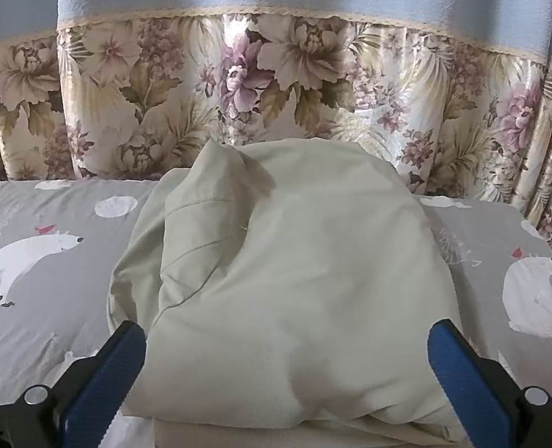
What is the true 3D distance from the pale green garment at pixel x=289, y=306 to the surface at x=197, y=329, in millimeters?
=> 59 mm
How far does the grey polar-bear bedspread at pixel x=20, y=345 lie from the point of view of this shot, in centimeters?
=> 22.5 cm
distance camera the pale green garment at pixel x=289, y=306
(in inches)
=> 8.2 in
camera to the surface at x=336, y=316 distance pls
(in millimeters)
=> 201 mm
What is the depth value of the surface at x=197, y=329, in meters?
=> 0.203 m
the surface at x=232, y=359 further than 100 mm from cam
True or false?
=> True
